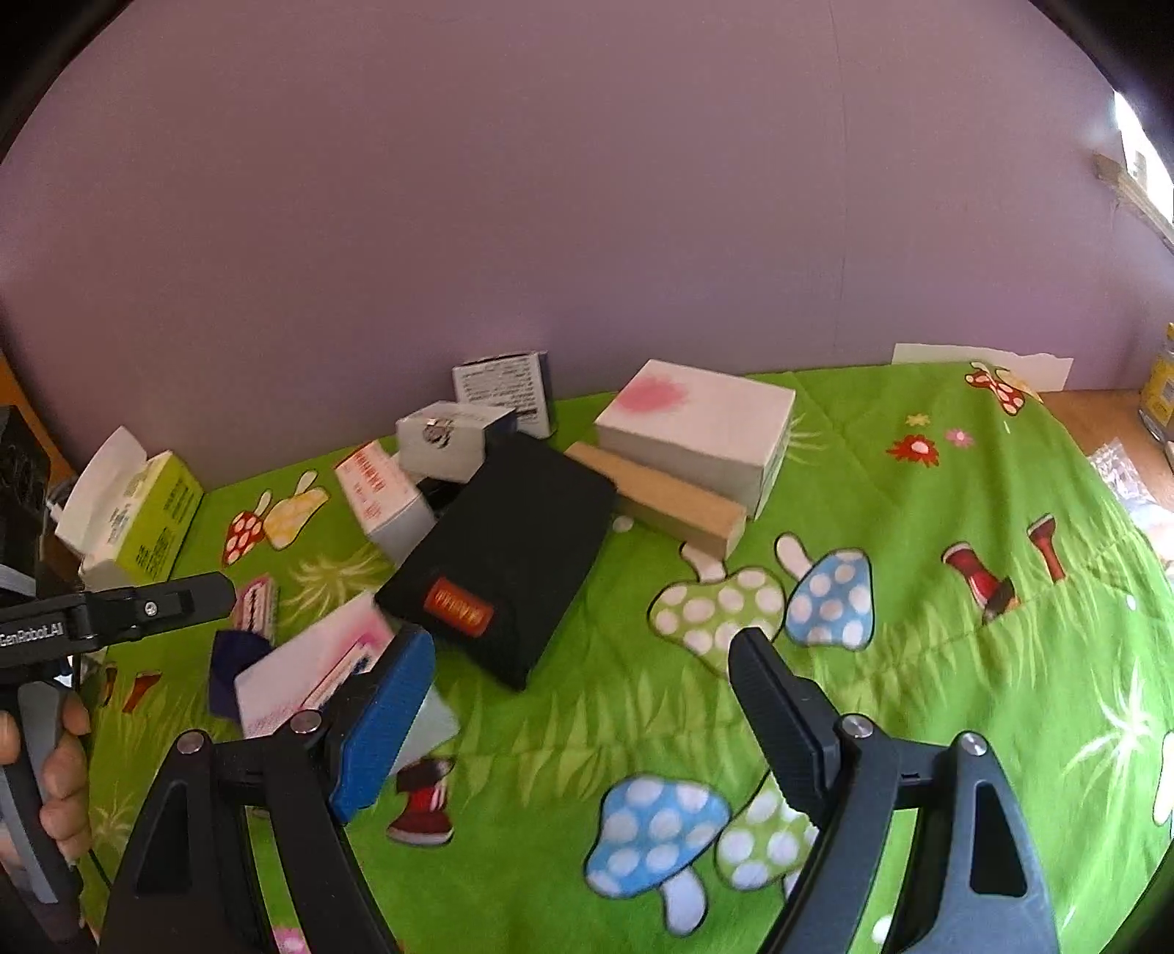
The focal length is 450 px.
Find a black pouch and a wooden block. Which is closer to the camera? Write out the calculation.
Black pouch: pixel (507, 566), depth ≈ 16.5 cm
Wooden block: pixel (661, 500), depth ≈ 20.2 cm
Depths: 16.5 < 20.2
Closer: black pouch
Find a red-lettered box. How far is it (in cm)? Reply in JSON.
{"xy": [386, 500], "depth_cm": 19.6}
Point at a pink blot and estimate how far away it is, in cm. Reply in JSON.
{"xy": [651, 394], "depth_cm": 22.9}
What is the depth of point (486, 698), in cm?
16.9
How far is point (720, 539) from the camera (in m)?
0.184
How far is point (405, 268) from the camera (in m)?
0.223
